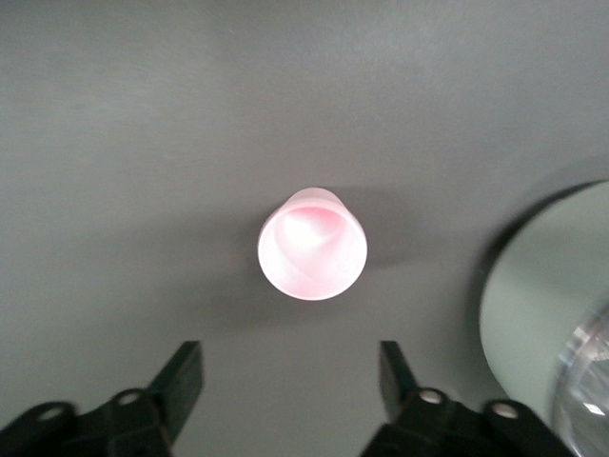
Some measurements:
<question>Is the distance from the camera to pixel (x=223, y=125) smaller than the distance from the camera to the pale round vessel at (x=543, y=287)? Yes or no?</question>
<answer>No</answer>
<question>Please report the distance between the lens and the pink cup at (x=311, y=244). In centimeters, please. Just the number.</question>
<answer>32.0</answer>
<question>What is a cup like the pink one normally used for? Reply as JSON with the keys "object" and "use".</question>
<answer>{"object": "pink cup", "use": "holding drinks"}</answer>
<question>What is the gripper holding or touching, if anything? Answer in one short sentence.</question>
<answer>The gripper isn't holding or touching anything that can be seen.</answer>
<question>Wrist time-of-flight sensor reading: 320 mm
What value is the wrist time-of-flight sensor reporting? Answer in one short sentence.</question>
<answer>The wrist time-of-flight sensor is reporting 320 mm.</answer>
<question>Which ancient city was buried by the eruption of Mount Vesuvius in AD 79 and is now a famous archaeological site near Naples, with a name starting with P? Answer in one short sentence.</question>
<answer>The city was Pompeii.</answer>
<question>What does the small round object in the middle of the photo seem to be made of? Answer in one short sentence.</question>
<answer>It seems to be made of smooth plastic.</answer>
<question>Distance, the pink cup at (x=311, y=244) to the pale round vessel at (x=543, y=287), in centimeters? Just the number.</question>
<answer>18.0</answer>
